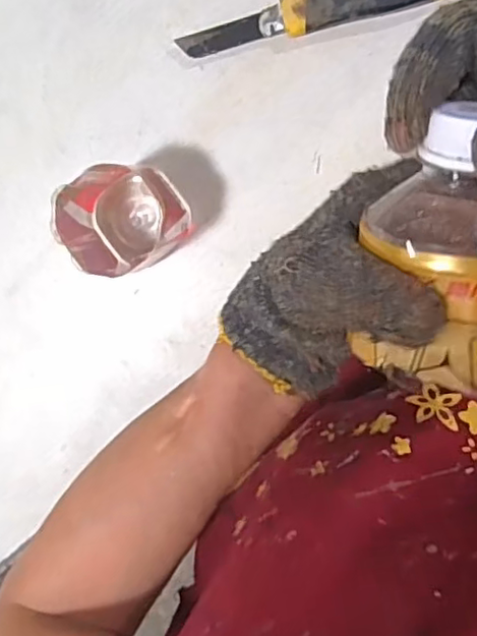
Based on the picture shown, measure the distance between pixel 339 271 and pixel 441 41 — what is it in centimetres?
8.6

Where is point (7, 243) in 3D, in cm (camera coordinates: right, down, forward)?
(-17.5, -5.8, 47.7)

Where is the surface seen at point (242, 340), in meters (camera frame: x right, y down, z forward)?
(0.002, 0.009, 0.299)

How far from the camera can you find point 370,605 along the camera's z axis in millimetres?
222

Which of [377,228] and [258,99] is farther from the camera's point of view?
[258,99]

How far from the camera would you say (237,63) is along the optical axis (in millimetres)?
441

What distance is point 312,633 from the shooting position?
221 millimetres

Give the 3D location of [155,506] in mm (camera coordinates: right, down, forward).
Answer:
(-40, 88, 317)

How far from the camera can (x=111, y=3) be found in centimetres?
44.1

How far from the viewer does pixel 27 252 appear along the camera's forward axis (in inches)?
18.78

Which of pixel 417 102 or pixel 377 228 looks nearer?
pixel 417 102

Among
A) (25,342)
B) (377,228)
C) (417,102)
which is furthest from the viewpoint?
(25,342)

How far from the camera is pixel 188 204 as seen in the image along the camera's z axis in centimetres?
46.0

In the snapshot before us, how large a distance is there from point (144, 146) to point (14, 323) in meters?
0.169

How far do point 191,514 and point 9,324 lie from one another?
0.804 feet

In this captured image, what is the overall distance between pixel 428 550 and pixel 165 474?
13.0cm

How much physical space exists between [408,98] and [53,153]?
32.0 cm

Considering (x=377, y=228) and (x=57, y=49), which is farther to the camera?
(x=57, y=49)

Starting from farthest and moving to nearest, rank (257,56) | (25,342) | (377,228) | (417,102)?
(25,342)
(257,56)
(377,228)
(417,102)

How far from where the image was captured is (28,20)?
448mm

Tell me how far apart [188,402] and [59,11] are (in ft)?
1.018

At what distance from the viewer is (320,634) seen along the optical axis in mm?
219

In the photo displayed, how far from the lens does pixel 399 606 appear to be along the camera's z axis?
21.8 centimetres
